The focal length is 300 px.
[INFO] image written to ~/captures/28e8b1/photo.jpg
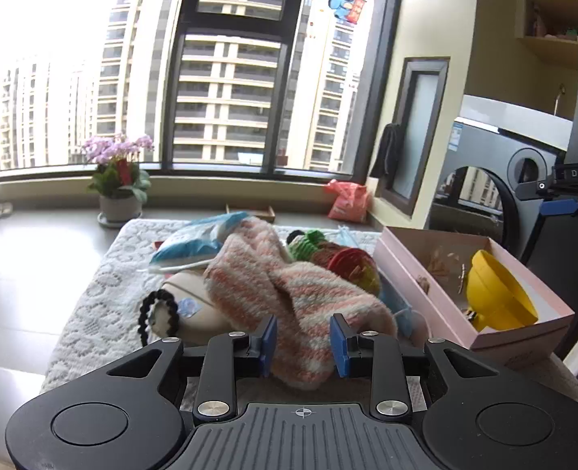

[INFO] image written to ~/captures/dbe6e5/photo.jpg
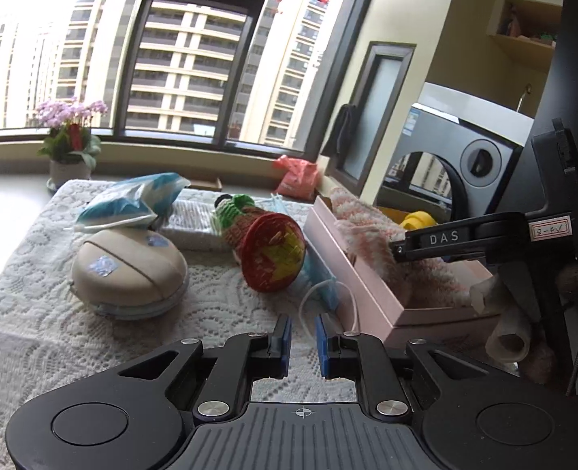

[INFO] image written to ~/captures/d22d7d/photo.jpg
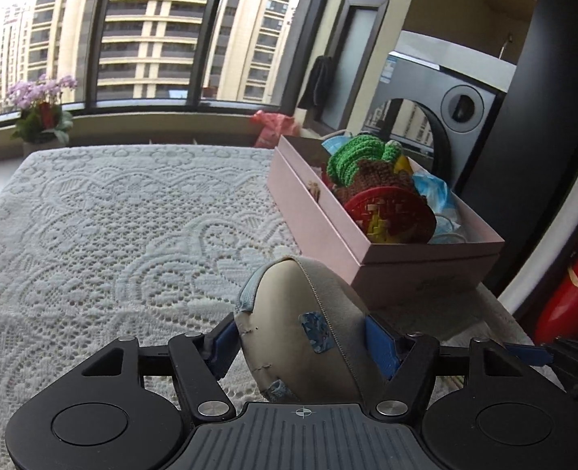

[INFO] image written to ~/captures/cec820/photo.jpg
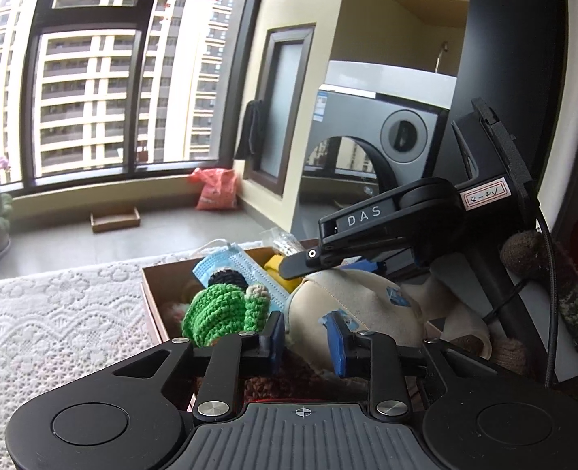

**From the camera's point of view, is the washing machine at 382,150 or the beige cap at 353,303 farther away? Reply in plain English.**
The washing machine is further away.

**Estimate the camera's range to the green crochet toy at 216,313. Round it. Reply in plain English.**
Its depth is about 16 cm.

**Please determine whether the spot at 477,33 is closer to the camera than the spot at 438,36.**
Yes

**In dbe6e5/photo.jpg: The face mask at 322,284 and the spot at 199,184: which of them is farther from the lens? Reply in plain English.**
the spot at 199,184

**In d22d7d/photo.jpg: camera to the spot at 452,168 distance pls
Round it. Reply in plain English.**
Around 99 cm.

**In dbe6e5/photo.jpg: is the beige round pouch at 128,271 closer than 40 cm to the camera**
Yes

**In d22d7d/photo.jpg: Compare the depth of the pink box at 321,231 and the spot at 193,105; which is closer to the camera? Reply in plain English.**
Going with the pink box at 321,231.

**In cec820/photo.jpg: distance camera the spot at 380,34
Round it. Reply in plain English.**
I'd say 127 cm.

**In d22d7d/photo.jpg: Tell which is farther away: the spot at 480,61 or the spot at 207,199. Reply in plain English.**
The spot at 480,61 is further away.

